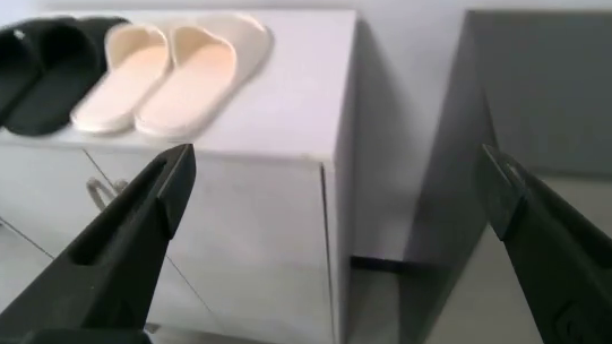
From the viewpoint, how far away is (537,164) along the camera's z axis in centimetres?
32.3

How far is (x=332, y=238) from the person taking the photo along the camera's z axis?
0.472 m

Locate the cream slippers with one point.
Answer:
(165, 68)

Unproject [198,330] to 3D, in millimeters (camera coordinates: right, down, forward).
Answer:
(-270, 400, 927)

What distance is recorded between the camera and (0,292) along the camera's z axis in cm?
104.8

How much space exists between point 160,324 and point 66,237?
1.458 ft

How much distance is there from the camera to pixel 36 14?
0.596 metres

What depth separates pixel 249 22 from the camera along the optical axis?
482mm

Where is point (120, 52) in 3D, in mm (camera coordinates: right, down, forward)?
(-238, -153, 477)

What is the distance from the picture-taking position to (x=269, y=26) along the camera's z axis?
48.8 centimetres

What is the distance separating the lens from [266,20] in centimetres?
49.7

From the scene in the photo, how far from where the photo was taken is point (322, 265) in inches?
21.01
